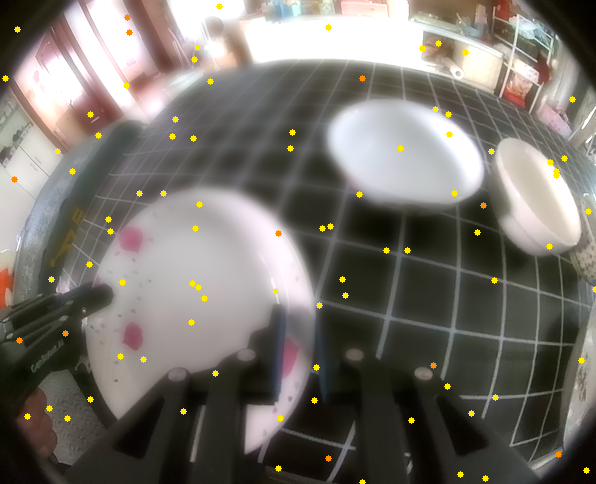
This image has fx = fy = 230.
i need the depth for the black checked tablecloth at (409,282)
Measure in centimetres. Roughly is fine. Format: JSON {"answer_cm": 15}
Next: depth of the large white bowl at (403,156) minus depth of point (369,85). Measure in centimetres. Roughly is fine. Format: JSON {"answer_cm": -10}
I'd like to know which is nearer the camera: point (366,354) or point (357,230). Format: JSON {"answer": "point (366,354)"}
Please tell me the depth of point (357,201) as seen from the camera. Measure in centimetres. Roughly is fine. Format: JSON {"answer_cm": 18}
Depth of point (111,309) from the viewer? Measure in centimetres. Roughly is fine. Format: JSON {"answer_cm": 14}
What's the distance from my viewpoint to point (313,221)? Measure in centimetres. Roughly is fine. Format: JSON {"answer_cm": 18}
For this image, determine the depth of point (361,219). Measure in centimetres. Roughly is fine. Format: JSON {"answer_cm": 17}
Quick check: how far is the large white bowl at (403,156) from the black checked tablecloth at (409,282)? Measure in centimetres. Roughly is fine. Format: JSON {"answer_cm": 11}
